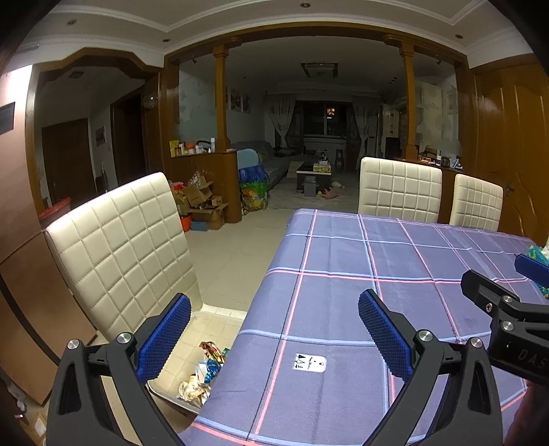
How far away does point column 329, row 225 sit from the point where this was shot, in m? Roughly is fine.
about 0.64 m
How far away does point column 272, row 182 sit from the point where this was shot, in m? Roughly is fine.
about 3.78 m
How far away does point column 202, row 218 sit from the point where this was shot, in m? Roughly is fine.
about 2.37 m
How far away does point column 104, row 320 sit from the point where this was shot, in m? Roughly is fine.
about 0.31 m
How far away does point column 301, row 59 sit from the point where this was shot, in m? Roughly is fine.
about 2.77 m
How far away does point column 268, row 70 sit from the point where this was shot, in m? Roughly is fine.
about 3.36 m
